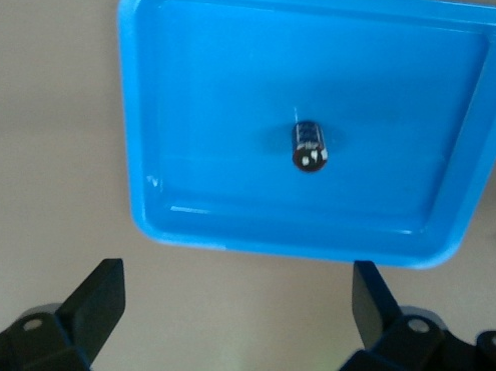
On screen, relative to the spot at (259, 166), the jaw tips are lower.
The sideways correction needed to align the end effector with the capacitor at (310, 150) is 2 inches right.
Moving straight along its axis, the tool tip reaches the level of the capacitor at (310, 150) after 7 inches.
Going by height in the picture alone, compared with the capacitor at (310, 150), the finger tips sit lower.
